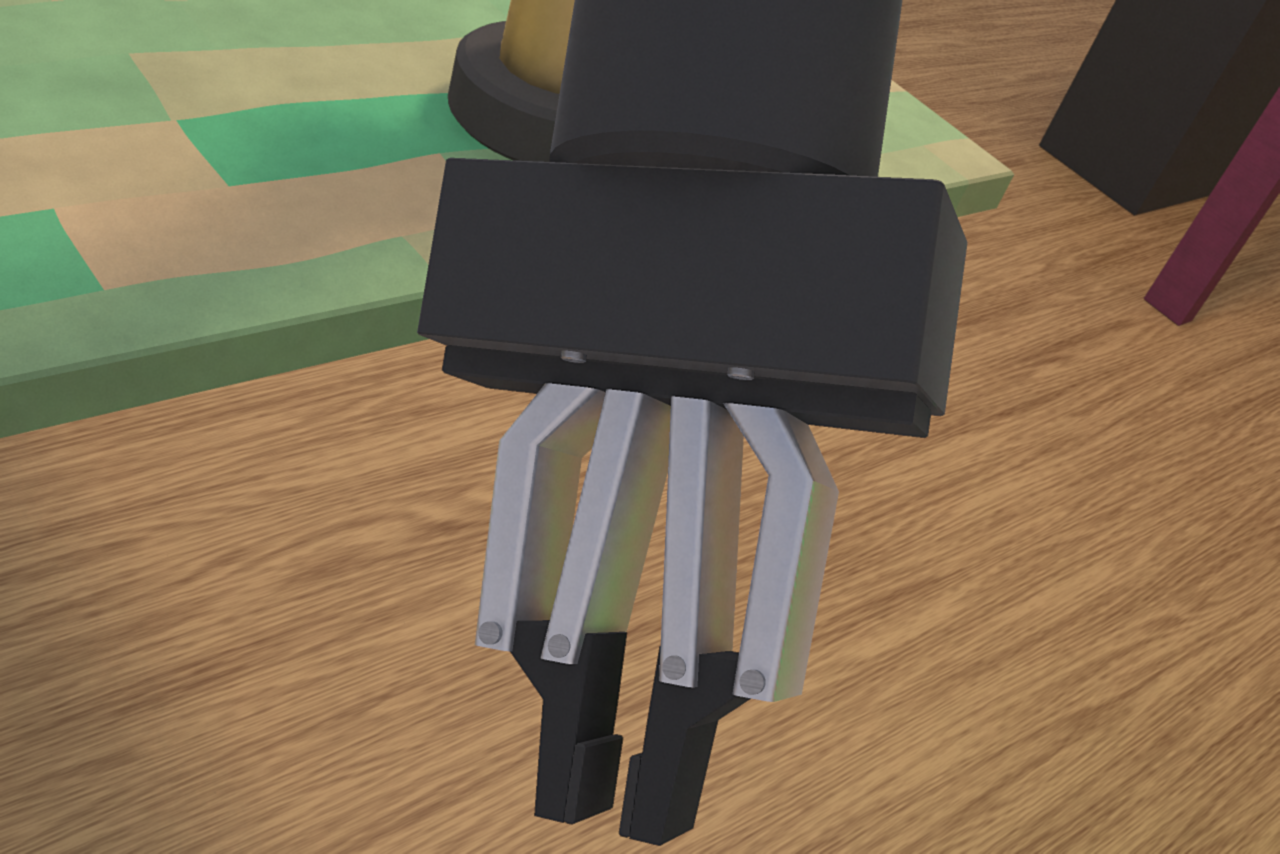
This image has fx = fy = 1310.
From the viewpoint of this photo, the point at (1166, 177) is 2.928 m away.
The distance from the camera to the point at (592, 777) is 0.255 m.
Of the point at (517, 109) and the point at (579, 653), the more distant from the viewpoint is the point at (517, 109).
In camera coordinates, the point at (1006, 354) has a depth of 2.385 m.
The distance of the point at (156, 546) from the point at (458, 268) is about 1.410 m.
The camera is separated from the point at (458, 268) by 0.260 m.
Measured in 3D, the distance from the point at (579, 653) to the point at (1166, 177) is 2.989 m.
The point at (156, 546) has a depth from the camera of 1.553 m.
